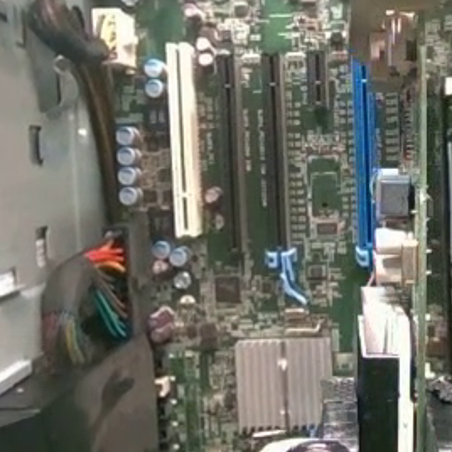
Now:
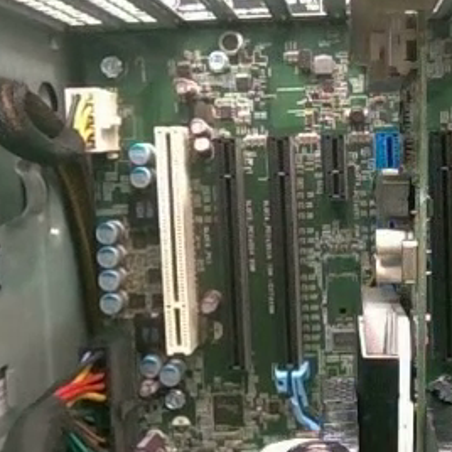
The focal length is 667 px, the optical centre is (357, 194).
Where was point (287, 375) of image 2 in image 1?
[277, 255]
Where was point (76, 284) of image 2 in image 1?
[99, 176]
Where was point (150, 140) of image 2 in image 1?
[162, 57]
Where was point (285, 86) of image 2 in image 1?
[276, 13]
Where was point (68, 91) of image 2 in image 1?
[95, 11]
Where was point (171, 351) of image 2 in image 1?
[179, 234]
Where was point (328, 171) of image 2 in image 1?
[311, 82]
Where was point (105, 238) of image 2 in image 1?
[123, 140]
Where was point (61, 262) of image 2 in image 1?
[87, 157]
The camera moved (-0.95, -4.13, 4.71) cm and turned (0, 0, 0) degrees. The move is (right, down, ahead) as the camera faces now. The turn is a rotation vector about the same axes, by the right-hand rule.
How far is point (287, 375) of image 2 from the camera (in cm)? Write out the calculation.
In image 1: (277, 255)
Lens distortion: small
With the camera's turn undone = (277, 255) rotated by (0, 0, 0) degrees = (277, 255)
Disparity in y = 255 - 375 = -120 px
Pixels from centre = 255 - 194 = 61 px
Depth = (focal length * move down - pixels from centre * move ahead) / disparity = (667 * (-4.13) - 61 * 4.71) / (-120) = (-2754.71 - 287.31) / (-120) = -3042.02 / (-120) = 25.4 cm
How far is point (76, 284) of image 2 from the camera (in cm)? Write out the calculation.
In image 1: (99, 176)
Lens distortion: small
With the camera's turn undone = (99, 176) rotated by (0, 0, 0) degrees = (99, 176)
Disparity in y = 176 - 284 = -108 px
Pixels from centre = 176 - 194 = -18 px
Depth = (focal length * move down - pixels from centre * move ahead) / disparity = (667 * (-4.13) - (-18) * 4.71) / (-108) = (-2754.71 - (-84.78)) / (-108) = -2669.93 / (-108) = 24.7 cm
